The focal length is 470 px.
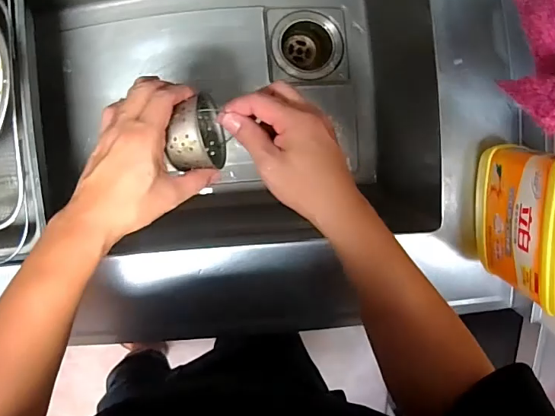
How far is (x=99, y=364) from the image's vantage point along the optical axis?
1.19 m

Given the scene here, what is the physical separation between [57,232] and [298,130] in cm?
21.3

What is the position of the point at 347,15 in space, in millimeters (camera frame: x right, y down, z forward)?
(110, -297, 671)

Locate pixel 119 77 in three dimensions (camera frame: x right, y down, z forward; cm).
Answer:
(-22.8, -20.0, 64.9)

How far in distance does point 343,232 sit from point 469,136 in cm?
22.8

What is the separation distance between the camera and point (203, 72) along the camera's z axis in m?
0.66

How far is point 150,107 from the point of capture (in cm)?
38.2

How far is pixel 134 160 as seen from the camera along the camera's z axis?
0.36m

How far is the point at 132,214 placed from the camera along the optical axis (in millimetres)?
373

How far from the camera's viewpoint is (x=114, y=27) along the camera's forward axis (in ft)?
2.07

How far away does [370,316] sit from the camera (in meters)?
0.41

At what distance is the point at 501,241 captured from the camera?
0.45 meters

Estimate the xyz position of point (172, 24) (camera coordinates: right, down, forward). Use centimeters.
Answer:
(-14.6, -27.3, 63.9)

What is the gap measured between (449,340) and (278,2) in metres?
0.53

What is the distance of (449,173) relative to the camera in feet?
1.70
